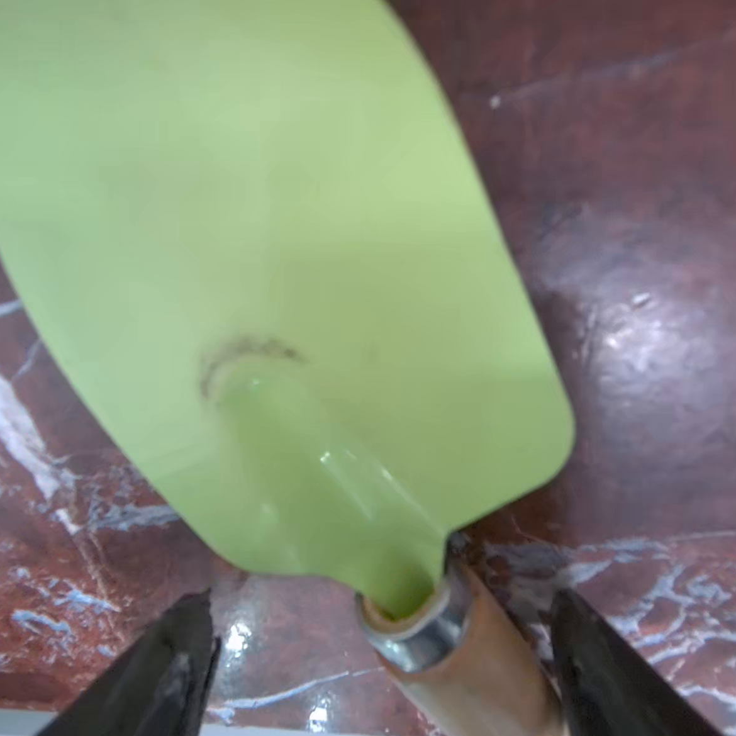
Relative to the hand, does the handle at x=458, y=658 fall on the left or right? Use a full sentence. Horizontally, the handle at x=458, y=658 is offset from the gripper to the right.
